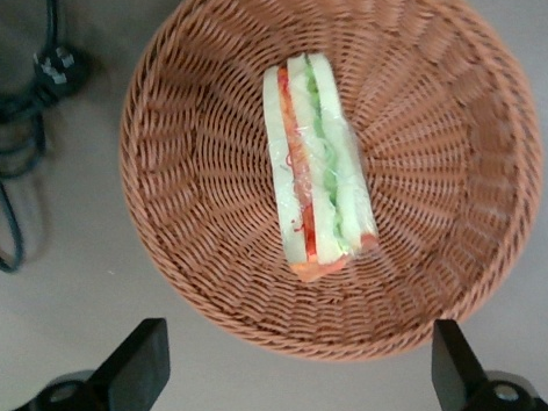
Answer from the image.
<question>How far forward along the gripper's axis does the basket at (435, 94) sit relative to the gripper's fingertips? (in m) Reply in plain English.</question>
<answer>0.180 m ahead.</answer>
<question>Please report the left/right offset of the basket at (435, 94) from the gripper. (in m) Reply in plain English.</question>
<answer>Probably 0.085 m right.</answer>
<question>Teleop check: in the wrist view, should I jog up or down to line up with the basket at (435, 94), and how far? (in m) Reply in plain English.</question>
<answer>0.087 m up.</answer>
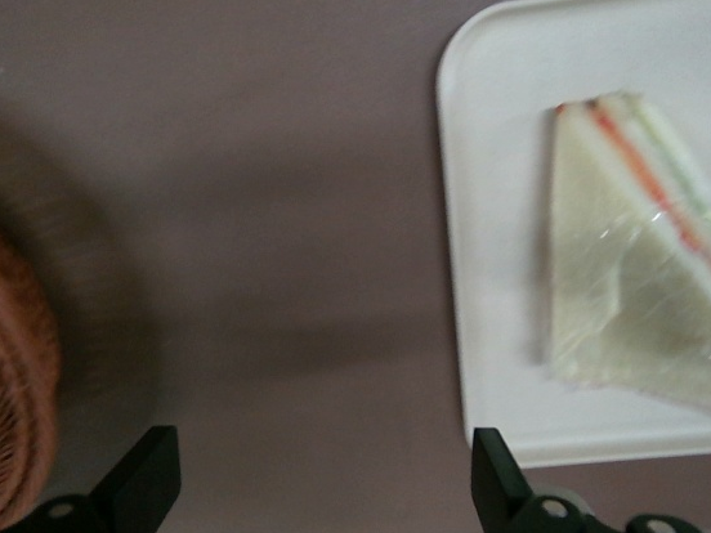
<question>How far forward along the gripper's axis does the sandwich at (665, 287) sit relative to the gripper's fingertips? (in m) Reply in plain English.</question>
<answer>0.120 m ahead.</answer>
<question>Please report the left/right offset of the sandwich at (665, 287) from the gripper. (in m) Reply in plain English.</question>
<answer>Probably 0.180 m right.</answer>
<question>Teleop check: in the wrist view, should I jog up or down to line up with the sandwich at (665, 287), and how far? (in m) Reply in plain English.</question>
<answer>0.025 m up.</answer>
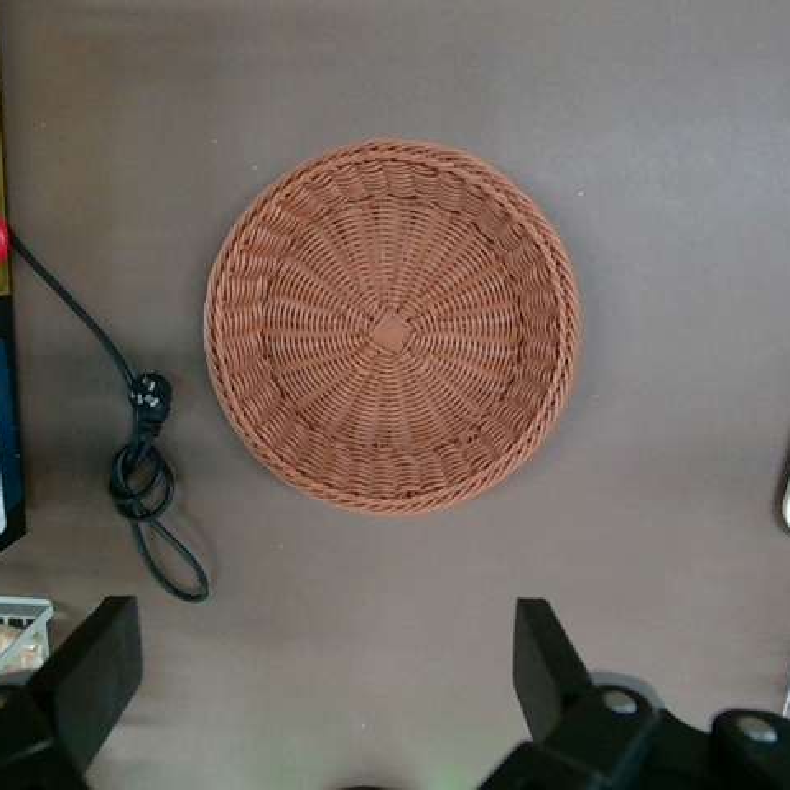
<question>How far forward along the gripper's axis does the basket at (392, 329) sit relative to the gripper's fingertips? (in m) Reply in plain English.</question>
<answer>0.388 m ahead.</answer>
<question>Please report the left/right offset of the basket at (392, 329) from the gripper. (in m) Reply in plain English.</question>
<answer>Probably 0.025 m right.</answer>
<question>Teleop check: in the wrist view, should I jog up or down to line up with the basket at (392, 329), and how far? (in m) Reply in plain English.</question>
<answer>0.051 m up.</answer>
